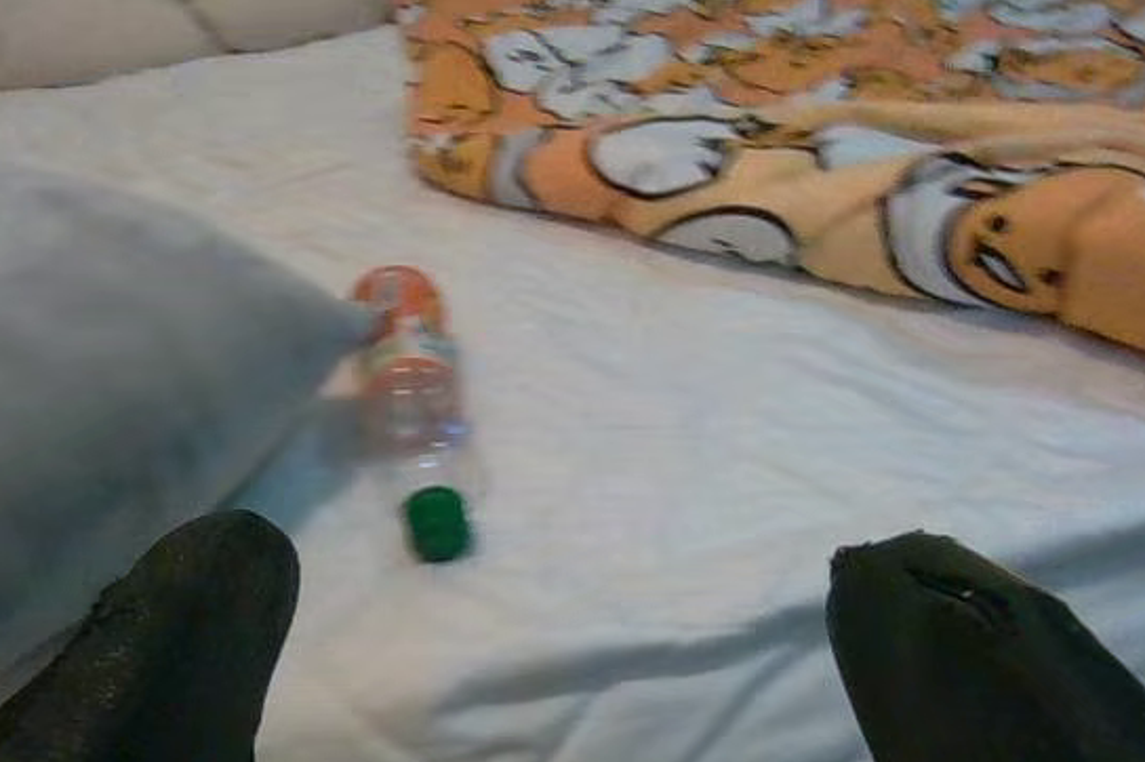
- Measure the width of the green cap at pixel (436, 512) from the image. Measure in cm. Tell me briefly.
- The green cap at pixel (436, 512): about 2.6 centimeters.
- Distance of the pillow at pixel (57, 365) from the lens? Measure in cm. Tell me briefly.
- Maybe 31.0 centimeters.
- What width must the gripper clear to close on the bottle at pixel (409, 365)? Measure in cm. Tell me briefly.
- Somewhere near 4.9 centimeters.
